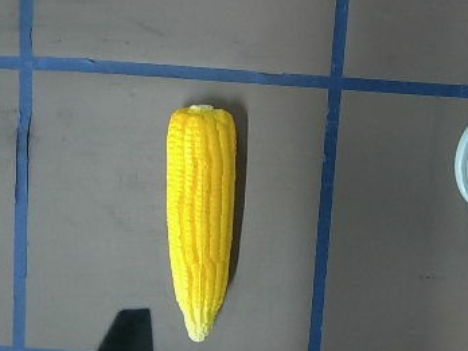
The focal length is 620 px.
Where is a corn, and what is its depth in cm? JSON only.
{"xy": [202, 136], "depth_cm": 44.2}
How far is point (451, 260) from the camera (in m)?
0.498
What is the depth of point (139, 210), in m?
0.496
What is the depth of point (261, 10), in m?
0.479
